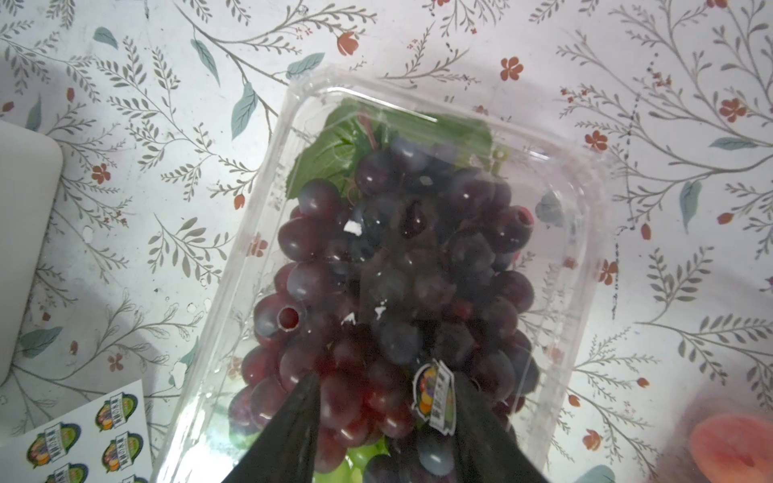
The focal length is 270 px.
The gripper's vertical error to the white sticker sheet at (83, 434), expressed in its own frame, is 0.111 m down.
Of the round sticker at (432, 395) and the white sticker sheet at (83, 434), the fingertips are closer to the round sticker.
